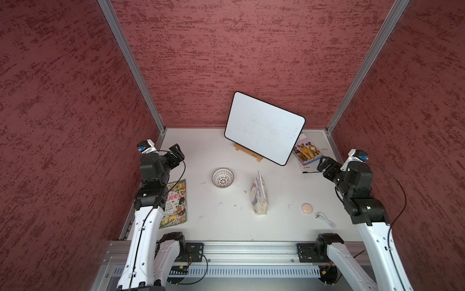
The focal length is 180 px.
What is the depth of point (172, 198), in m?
0.90
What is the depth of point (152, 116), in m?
1.15
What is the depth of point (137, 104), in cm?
97.8
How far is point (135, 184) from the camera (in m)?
0.96
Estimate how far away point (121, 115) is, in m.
0.84
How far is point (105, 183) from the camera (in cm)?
73.8
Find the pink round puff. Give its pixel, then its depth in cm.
(307, 208), 86.5 cm
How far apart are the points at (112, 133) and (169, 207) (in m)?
0.43
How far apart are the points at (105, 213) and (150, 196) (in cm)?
41.4
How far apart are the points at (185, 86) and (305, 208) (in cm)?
92.4
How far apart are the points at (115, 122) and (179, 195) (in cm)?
45.9
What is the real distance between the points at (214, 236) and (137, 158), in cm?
59.3
